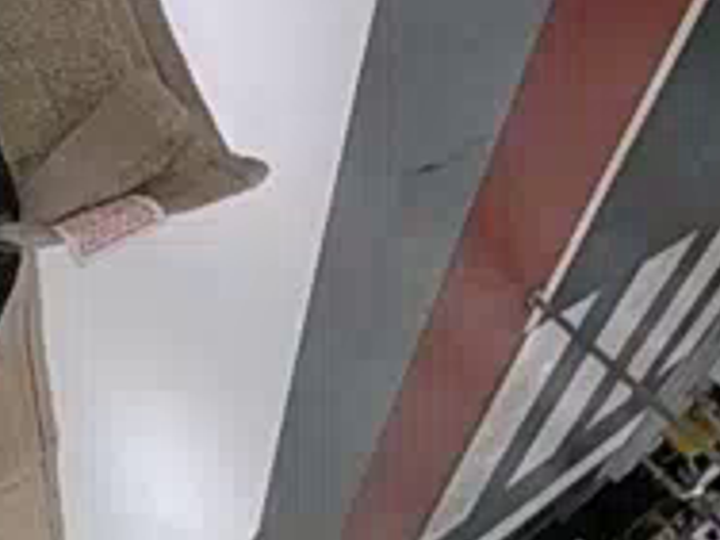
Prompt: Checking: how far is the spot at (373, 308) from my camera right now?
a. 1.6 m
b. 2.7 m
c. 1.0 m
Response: b

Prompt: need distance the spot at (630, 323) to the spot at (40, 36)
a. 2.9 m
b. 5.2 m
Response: b

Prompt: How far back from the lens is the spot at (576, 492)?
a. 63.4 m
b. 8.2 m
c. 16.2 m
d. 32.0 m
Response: b

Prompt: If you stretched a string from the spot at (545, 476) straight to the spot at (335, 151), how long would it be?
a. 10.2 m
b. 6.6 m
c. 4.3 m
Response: b

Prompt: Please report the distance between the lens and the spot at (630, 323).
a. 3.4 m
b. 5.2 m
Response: b

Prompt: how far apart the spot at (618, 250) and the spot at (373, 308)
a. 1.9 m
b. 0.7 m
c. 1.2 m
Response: a

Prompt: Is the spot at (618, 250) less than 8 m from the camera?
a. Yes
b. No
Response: a

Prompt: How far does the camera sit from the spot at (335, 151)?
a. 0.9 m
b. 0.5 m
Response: b

